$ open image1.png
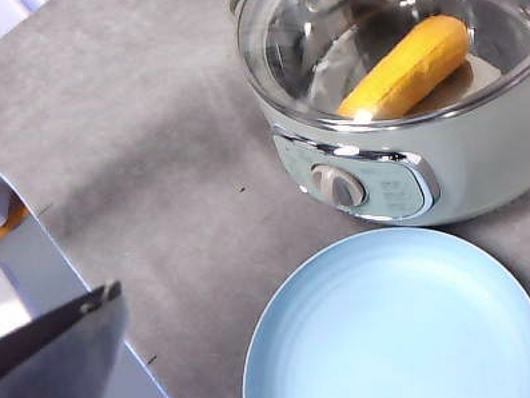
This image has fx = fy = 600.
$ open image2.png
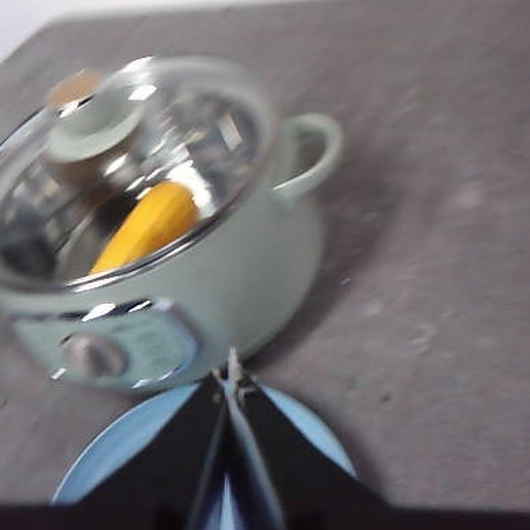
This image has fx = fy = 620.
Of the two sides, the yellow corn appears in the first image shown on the right.
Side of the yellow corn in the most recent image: left.
